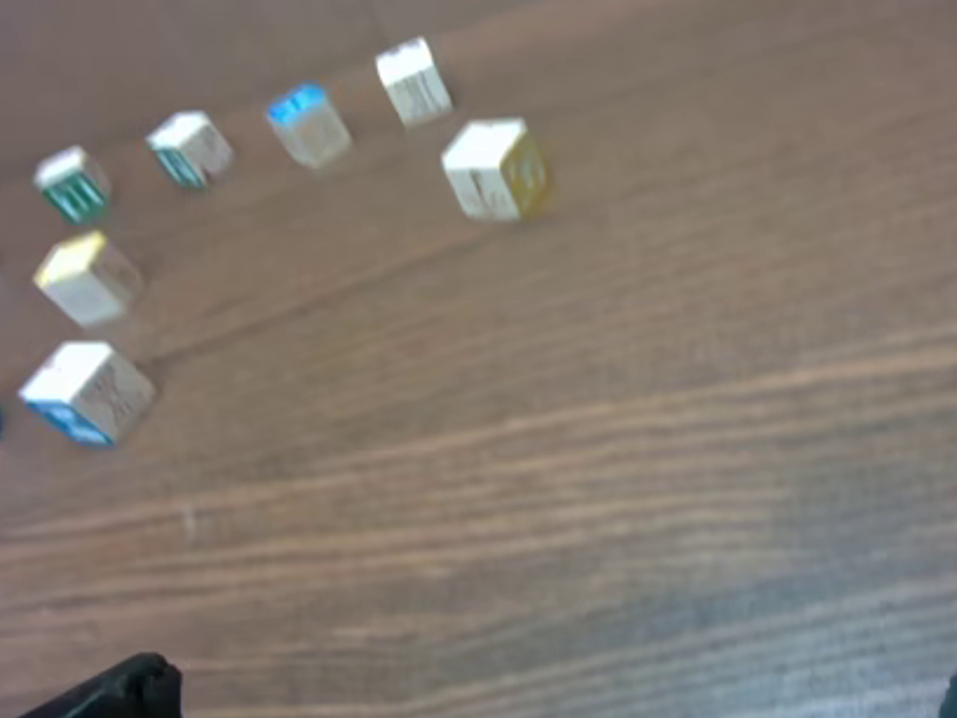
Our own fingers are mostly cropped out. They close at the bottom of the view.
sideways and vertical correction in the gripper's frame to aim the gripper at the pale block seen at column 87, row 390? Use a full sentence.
To center the pale block seen at column 87, row 390 on the tool axis, the gripper moves 20.0 centimeters to the left and 4.5 centimeters down.
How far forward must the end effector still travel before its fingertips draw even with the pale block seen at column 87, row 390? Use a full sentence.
Projected onto the approach axis, the distance from the fingertips to the pale block seen at column 87, row 390 comes to 21.0 centimeters.
